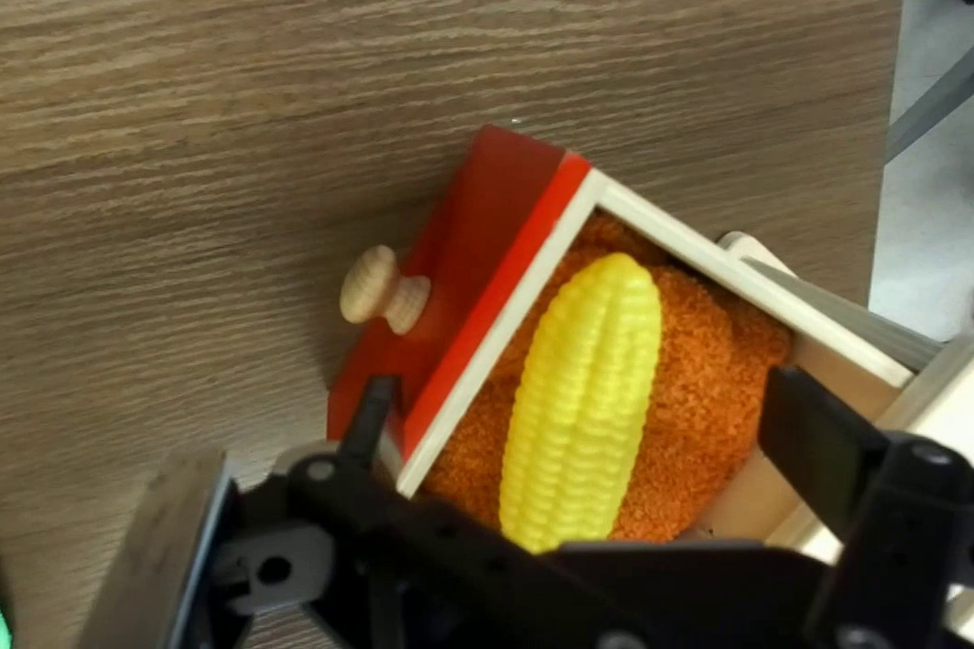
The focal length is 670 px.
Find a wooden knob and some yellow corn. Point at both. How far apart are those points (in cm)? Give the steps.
Wooden knob: at (386, 295), depth ≈ 21.7 cm
Yellow corn: at (582, 395), depth ≈ 20.5 cm
Difference across the image ≈ 6.9 cm
Depth difference = 21.7 − 20.5 = 1.2 cm
Straight-line distance = √(difference across the image² + depth difference²) = √(6.9² + 1.2²) = 7.0 cm
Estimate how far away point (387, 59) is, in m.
0.231
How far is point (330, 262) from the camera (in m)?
0.255
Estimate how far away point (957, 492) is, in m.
0.100
